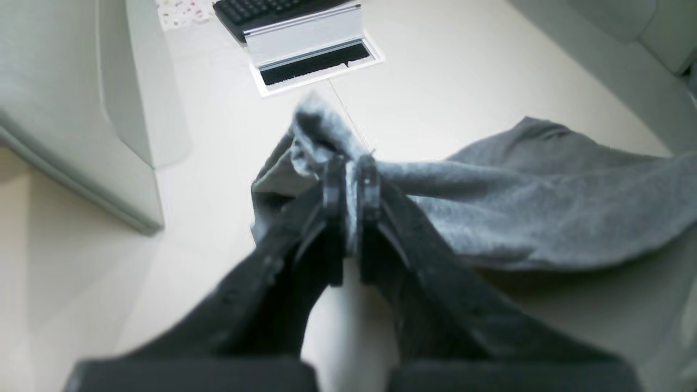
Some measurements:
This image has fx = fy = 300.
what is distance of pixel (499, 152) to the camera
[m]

0.417 meters

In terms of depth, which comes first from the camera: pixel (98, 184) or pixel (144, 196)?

pixel (98, 184)

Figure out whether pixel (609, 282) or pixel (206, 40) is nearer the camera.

pixel (609, 282)

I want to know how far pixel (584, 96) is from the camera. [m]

0.489 meters

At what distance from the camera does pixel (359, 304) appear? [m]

0.345 meters

